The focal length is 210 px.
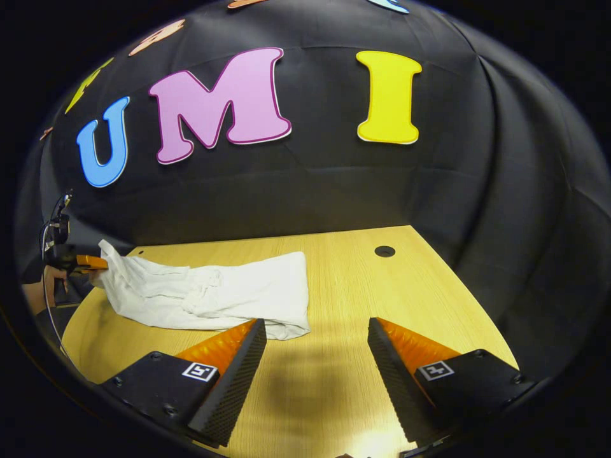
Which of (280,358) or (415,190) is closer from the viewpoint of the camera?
(280,358)

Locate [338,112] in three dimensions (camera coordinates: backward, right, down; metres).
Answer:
(-0.396, 0.073, -0.304)

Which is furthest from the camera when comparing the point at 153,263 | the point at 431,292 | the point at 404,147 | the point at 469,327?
the point at 153,263

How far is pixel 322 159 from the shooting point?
1.538ft

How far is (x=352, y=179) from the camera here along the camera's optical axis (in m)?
0.503

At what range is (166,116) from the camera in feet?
1.154

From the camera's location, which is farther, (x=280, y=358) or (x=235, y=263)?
(x=235, y=263)

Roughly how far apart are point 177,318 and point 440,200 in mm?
785

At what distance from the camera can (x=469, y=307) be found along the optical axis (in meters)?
0.281

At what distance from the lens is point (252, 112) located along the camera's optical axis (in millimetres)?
386

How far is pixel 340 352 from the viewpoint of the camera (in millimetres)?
268

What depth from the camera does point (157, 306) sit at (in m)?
0.375

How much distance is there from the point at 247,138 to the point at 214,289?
15.98 inches

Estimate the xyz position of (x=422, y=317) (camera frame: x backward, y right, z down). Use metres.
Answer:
(-0.299, 0.216, 0.184)

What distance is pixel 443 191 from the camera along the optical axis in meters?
0.504

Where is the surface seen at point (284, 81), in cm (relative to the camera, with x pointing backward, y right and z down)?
(-34.4, -5.2, -38.0)

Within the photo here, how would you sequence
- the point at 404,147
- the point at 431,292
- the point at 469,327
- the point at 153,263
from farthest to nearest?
the point at 153,263 > the point at 404,147 > the point at 431,292 > the point at 469,327

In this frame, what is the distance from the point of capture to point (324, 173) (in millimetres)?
493

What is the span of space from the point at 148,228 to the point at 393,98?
895 mm

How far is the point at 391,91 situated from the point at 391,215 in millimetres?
405

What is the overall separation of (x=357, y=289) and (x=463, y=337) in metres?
0.251

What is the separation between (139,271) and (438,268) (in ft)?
3.001
